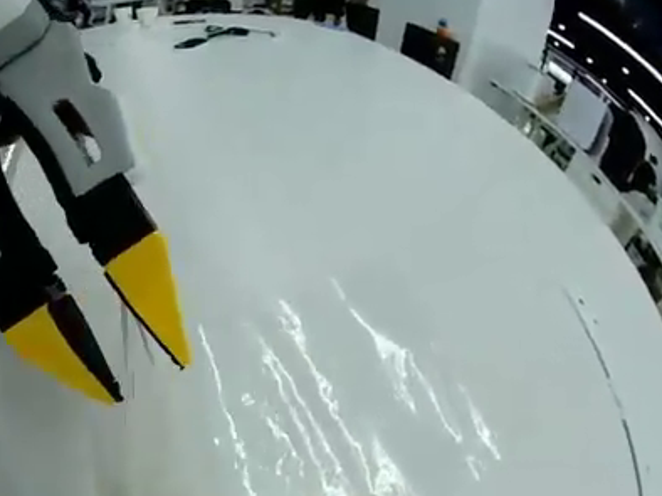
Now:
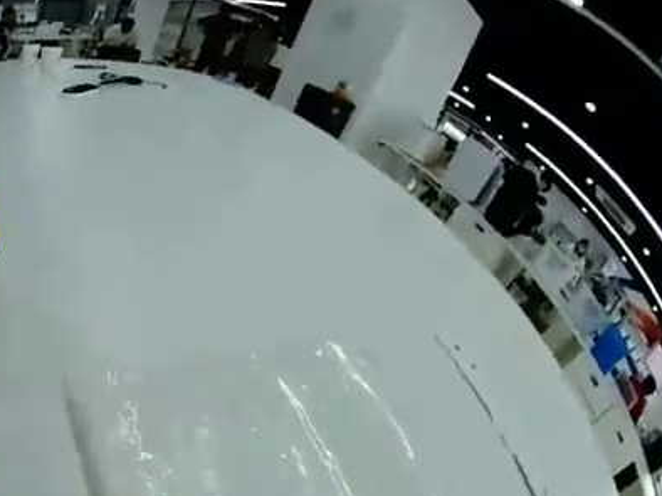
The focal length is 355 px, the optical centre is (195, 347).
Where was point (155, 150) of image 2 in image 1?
[284, 98]
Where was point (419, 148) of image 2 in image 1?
[529, 90]
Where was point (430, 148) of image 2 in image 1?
[541, 90]
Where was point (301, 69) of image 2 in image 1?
[398, 9]
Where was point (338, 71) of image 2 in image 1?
[436, 9]
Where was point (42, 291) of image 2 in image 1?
[209, 231]
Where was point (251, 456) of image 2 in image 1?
[408, 384]
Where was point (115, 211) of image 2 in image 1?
[261, 156]
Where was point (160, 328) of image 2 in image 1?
[323, 264]
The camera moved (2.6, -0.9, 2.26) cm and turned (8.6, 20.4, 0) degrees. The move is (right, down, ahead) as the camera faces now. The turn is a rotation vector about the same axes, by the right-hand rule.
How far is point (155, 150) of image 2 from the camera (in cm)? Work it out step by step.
Same point in image 1: (284, 98)
Lens distortion: too large to triangulate
Depth by eye ≈ 45.6 cm
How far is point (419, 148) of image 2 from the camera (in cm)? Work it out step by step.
Same point in image 1: (529, 90)
Lens distortion: too large to triangulate
Depth by eye ≈ 179.8 cm
